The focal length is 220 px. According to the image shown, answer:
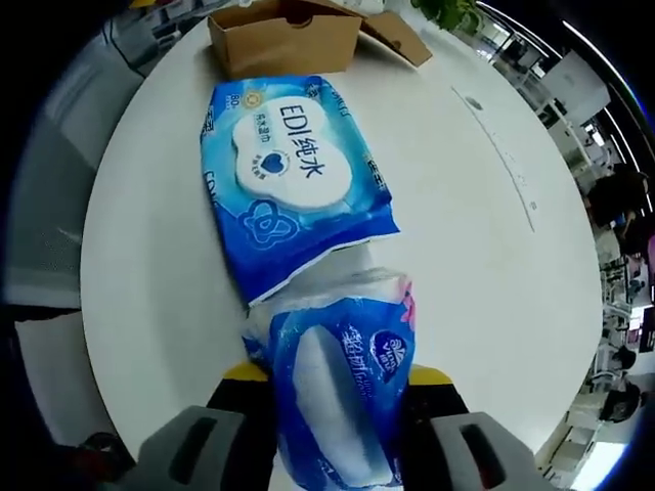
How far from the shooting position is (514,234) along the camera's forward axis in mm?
197

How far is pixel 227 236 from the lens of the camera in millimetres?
109

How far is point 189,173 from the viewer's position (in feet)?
0.47

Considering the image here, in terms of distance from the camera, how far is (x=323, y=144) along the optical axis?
132 mm

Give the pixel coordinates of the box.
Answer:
[285,39]

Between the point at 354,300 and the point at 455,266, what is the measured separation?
13.2 cm

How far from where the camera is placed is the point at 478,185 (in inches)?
7.82

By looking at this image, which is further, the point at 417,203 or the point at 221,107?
the point at 417,203

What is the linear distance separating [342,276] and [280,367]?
3.38 inches

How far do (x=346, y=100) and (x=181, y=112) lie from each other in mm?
194

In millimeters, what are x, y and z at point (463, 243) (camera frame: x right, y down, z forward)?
(116, -18, 176)

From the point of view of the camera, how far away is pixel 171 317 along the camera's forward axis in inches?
4.75

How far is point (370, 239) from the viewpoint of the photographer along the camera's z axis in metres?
0.12

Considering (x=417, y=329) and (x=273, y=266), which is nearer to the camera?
(x=273, y=266)

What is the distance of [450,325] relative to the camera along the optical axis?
15.7 centimetres

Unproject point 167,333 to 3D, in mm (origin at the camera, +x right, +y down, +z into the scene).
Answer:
(-125, 52, 117)

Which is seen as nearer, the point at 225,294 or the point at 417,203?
the point at 225,294

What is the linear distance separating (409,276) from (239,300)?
0.12 metres
